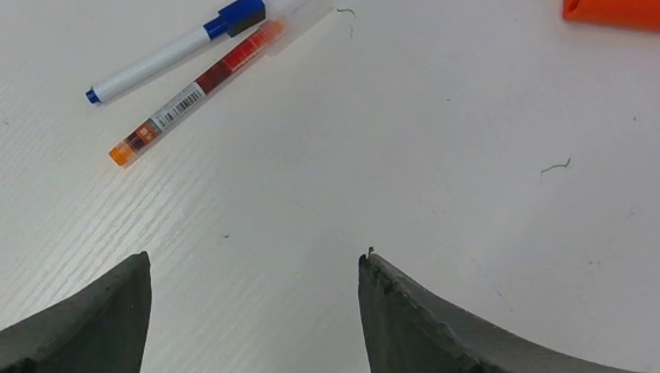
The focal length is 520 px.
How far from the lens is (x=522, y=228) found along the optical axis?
270 millimetres

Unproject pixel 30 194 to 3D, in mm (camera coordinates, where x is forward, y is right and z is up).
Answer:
(247, -155, -4)

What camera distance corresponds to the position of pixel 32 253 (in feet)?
0.793

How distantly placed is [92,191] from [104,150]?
0.023 metres

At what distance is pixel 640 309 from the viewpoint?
26.8 cm

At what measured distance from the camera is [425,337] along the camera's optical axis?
91 millimetres

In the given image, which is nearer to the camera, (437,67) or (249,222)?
(249,222)

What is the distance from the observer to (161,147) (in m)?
0.259

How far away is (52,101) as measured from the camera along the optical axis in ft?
0.844

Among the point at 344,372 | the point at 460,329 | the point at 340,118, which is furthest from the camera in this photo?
the point at 340,118

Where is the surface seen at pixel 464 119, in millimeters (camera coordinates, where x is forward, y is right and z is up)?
(278, 68, 34)

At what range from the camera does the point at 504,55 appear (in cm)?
28.7

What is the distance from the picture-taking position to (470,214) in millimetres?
269

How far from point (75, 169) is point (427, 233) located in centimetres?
18.3

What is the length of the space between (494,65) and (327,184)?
0.356 feet

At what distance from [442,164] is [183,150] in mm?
133

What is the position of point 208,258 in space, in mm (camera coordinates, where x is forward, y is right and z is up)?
(251, -61, -36)

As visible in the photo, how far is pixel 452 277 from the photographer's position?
262 mm

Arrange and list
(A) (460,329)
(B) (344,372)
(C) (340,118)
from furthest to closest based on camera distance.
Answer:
(C) (340,118)
(B) (344,372)
(A) (460,329)

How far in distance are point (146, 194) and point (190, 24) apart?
9.5 centimetres

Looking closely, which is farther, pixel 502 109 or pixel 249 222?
pixel 502 109

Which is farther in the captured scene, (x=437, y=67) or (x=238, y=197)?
(x=437, y=67)

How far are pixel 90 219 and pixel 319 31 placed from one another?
155mm
